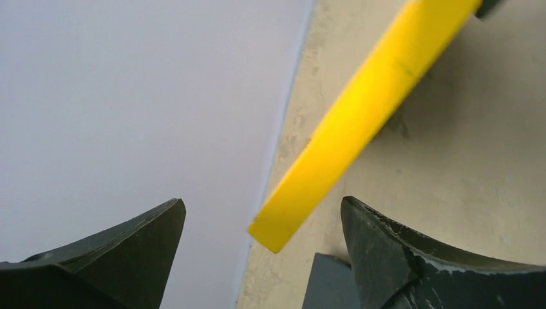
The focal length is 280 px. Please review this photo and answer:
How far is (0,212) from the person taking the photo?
44.7 cm

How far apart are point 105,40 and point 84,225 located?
0.35m

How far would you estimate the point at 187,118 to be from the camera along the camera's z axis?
0.60 m

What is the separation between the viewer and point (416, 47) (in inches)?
4.31

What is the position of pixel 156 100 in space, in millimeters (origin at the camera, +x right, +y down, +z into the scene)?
(-248, -118, 566)

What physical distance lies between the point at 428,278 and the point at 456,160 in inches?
14.66

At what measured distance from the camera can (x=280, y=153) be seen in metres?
0.68

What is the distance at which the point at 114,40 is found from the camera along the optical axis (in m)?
0.52

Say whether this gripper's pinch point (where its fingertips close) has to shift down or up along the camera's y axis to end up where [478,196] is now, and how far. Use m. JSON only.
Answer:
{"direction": "down", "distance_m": 0.025}

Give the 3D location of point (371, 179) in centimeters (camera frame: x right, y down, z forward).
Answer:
(16.0, 3.8, 46.9)

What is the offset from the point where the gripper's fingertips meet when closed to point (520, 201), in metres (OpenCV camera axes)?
(0.286, 0.026, 0.165)

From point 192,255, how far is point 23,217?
0.31 metres

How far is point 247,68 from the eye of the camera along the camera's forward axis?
0.68 m

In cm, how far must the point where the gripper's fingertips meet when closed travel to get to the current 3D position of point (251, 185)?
56.2

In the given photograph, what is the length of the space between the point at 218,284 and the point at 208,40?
57.6cm

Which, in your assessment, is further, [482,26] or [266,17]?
[266,17]

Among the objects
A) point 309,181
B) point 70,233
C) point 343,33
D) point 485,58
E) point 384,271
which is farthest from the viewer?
point 343,33

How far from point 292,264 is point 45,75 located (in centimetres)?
56.0

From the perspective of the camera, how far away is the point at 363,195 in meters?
0.47

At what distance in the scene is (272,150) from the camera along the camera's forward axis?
0.71 metres

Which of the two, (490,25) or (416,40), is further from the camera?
(490,25)

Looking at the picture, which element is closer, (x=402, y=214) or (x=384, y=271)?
(x=384, y=271)

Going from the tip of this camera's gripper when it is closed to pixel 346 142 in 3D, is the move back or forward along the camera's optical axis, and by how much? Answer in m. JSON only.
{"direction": "back", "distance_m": 0.019}

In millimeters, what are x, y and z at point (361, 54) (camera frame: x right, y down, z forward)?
(176, -214, 574)

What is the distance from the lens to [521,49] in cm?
35.3

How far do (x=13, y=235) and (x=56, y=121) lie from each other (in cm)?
20.2

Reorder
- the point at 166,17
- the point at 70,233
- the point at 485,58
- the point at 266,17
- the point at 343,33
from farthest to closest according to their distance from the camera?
the point at 266,17, the point at 343,33, the point at 166,17, the point at 70,233, the point at 485,58
